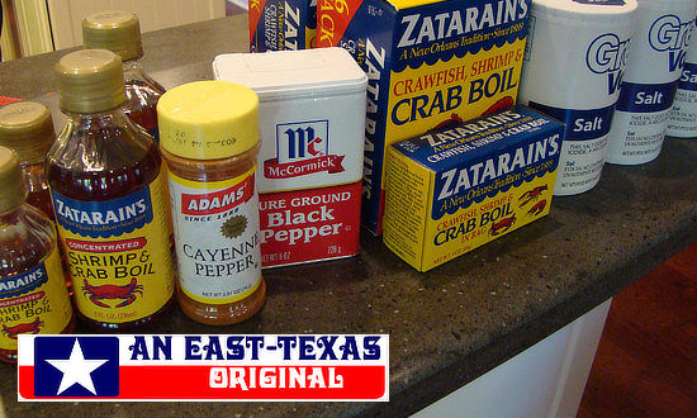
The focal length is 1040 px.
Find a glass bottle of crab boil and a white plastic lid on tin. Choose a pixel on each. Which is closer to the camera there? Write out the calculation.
Glass bottle of crab boil: at (108, 199), depth ≈ 52.9 cm
White plastic lid on tin: at (293, 72), depth ≈ 58.5 cm
Depths: 52.9 < 58.5
Answer: glass bottle of crab boil
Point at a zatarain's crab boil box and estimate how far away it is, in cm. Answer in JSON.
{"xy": [469, 184], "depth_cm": 61.9}
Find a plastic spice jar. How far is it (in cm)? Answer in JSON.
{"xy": [213, 198], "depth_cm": 53.7}
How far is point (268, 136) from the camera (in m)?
0.580
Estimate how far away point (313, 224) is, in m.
0.622
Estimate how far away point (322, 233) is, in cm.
62.7
